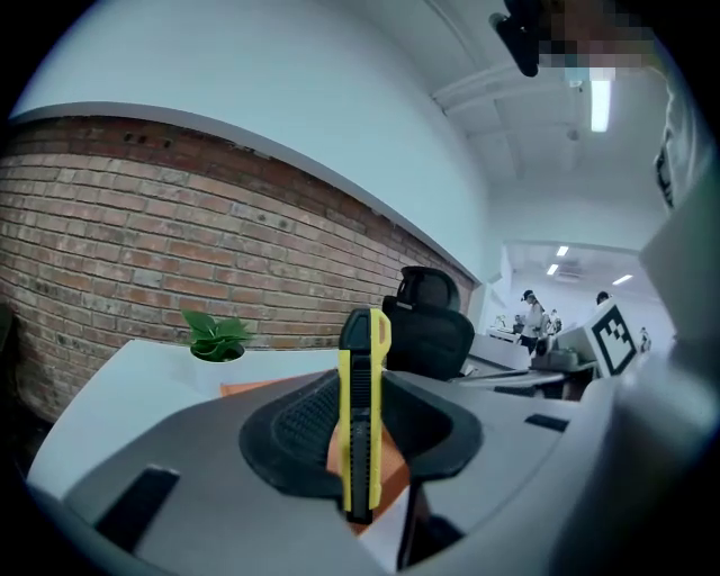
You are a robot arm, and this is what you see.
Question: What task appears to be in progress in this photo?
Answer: Handling a utility knife with a gripper

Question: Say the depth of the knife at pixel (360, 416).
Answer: Estimated at 95 mm.

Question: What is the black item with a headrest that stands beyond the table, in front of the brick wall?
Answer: It is an office chair.

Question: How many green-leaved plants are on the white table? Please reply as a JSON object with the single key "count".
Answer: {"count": 1}

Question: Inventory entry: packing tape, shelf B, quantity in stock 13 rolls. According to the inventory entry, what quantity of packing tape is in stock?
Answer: 13 rolls

